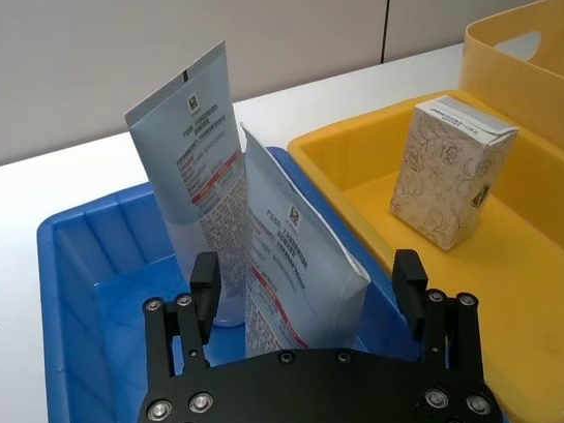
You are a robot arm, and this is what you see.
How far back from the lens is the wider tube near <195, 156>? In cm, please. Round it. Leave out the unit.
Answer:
17
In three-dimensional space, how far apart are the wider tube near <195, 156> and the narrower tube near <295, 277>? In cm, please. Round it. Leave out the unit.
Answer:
7
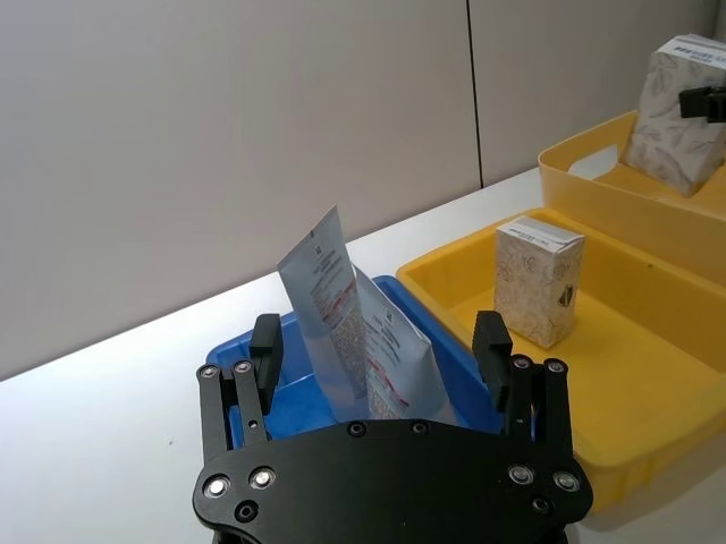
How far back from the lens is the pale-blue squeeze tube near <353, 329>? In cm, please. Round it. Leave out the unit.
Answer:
29
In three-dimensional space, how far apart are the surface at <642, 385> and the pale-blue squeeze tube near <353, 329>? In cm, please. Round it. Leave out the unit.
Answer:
23
